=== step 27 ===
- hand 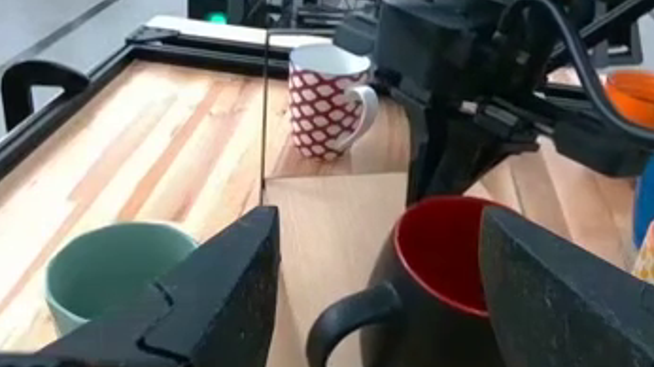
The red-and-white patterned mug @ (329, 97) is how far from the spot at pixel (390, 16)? 326mm
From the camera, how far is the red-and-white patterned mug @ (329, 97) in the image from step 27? 613mm
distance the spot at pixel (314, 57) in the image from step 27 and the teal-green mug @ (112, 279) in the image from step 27 334mm
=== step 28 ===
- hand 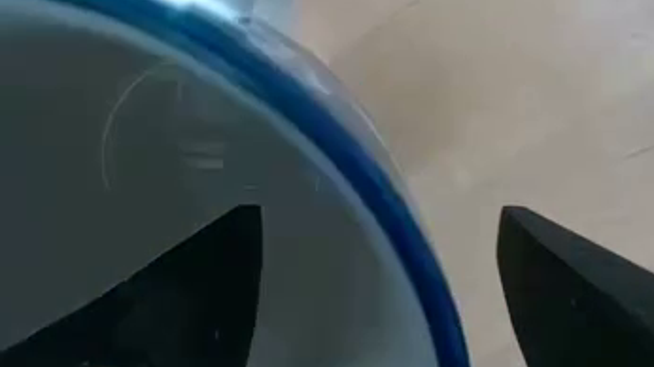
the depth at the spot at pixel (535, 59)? 147mm
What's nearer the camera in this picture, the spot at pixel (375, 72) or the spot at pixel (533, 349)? the spot at pixel (533, 349)
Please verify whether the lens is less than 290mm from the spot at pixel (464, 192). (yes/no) yes
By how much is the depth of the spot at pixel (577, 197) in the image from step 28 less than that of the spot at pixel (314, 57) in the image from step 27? 480mm
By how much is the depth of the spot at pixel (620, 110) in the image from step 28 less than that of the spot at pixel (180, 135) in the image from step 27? 531mm
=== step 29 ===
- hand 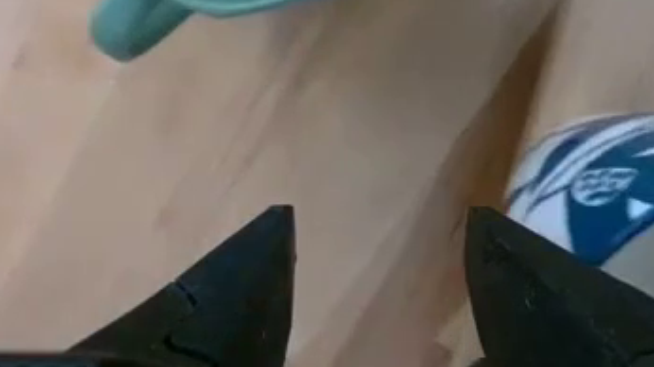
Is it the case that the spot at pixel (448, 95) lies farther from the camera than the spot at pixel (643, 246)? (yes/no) yes
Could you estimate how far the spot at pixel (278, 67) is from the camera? 252mm
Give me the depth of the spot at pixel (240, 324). 66mm
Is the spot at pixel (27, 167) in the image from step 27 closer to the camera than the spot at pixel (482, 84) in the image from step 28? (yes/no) no
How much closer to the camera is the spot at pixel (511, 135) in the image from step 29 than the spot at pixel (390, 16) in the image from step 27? 42mm
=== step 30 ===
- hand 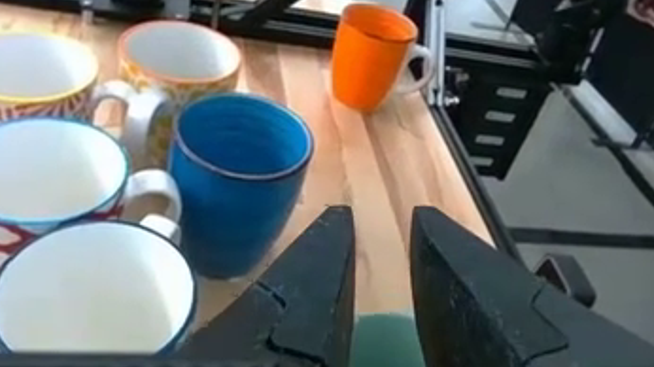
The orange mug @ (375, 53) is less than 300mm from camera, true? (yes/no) no
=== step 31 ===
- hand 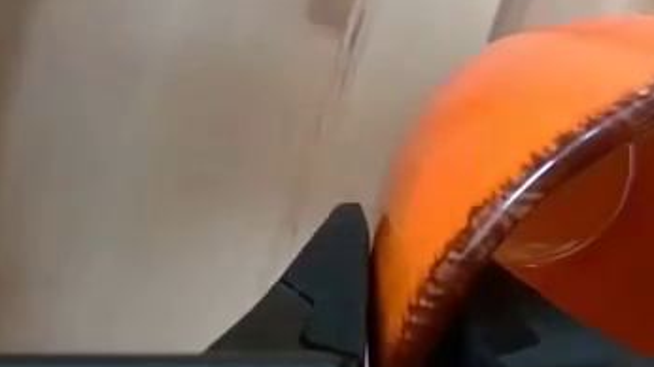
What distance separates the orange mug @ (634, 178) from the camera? 137mm
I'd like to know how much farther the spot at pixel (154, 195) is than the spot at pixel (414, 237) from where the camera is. 90mm
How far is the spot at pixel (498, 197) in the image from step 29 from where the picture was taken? 254mm
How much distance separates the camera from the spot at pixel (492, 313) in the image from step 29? 94mm
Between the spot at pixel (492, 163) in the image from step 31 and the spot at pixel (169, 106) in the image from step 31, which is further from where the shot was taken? the spot at pixel (169, 106) in the image from step 31
